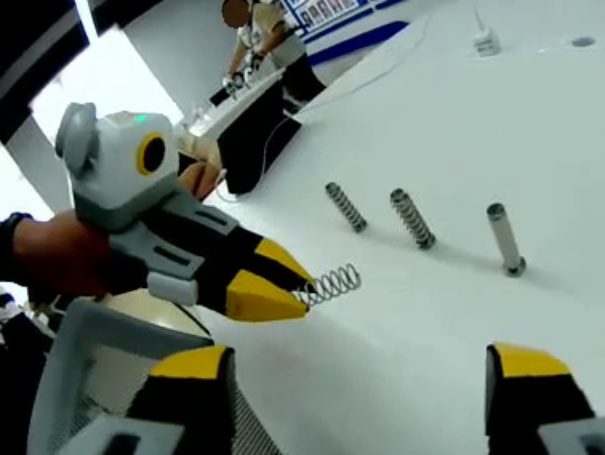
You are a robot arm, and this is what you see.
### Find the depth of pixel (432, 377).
18.4 cm

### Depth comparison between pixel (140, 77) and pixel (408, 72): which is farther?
pixel (140, 77)

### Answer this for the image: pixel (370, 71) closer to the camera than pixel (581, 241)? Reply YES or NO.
NO

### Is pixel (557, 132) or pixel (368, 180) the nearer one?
pixel (557, 132)

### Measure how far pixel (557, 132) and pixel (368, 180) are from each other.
22.5 cm

